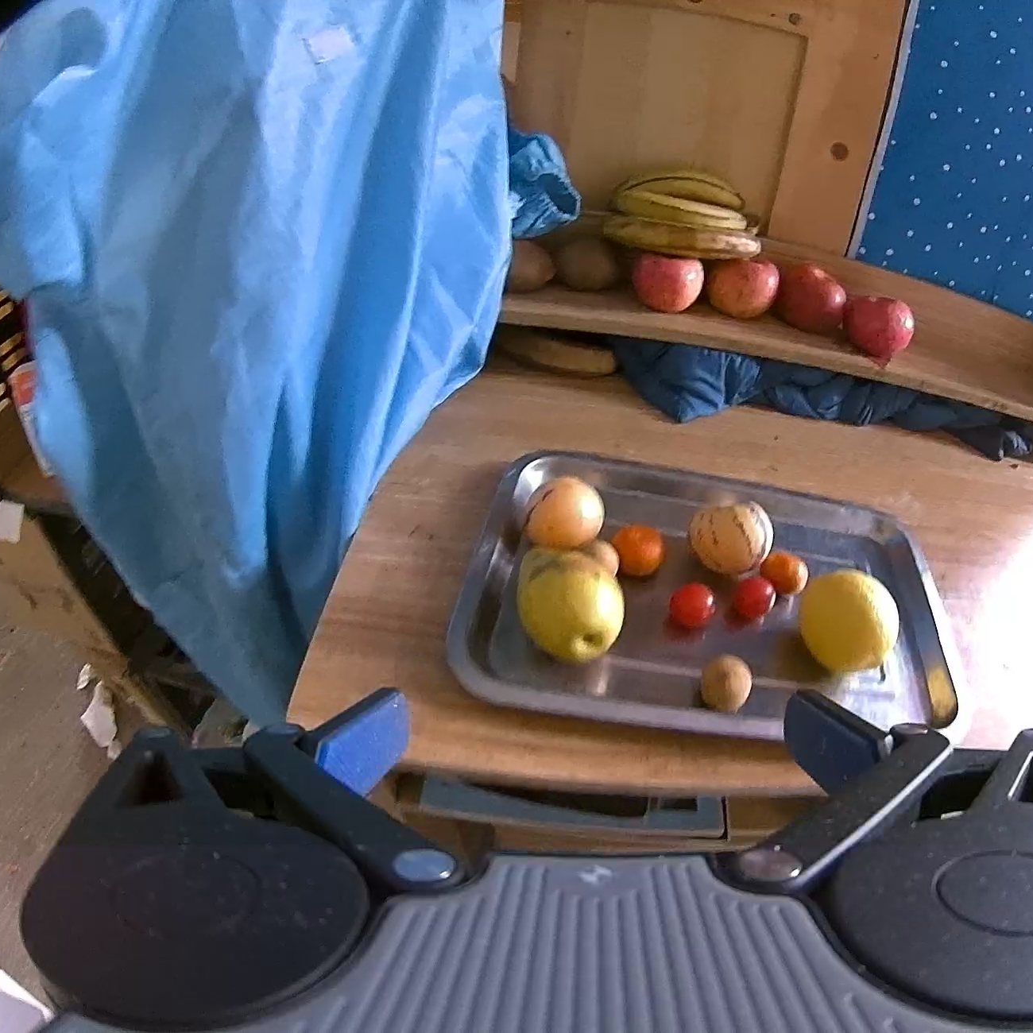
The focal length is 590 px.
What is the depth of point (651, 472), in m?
0.41
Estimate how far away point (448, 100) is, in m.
0.35
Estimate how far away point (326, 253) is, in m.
0.30
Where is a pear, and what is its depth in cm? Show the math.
Position in the image: (568, 606)
Edge pixels: (568, 548), (573, 664)
Apparent size = √((573 - 568)² + (664 - 548)²) = 116 px
Actual size ≈ 5.7 cm
Distance from the camera = focal length × actual size / apparent size = 590 × 5.7 / 116 = 29.0 cm
